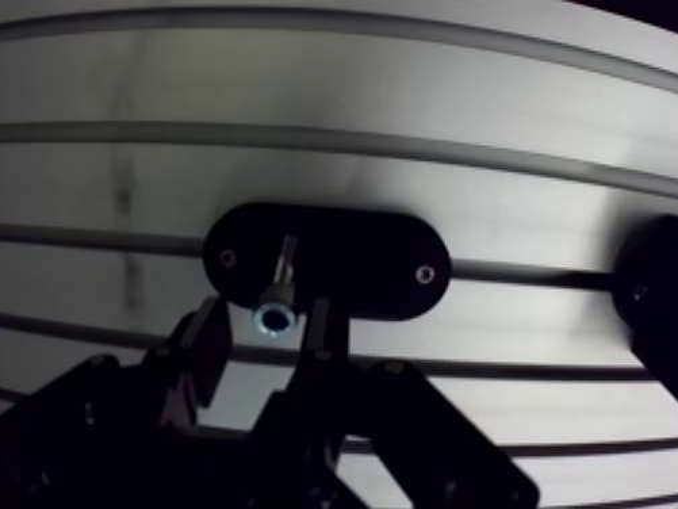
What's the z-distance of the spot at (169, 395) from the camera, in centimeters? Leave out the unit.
11.4
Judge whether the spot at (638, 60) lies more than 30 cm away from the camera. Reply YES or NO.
NO
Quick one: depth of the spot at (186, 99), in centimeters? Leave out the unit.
20.5
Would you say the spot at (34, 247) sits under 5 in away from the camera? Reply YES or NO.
NO
